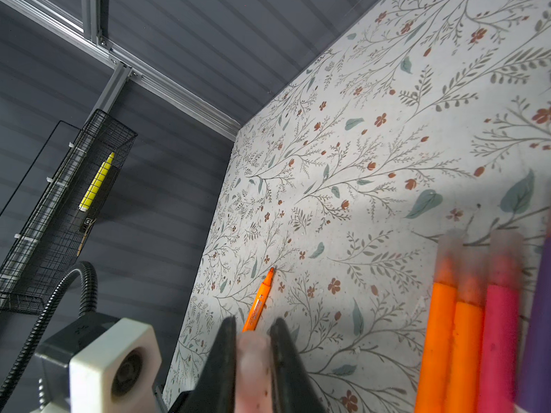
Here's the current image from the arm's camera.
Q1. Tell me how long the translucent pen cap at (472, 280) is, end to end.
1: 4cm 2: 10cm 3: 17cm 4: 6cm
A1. 1

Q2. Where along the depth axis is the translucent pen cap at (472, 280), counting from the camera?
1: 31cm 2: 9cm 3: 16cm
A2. 3

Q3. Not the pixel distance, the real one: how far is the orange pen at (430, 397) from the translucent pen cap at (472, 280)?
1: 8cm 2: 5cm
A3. 1

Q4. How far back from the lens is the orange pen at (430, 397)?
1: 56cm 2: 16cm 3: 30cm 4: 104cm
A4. 2

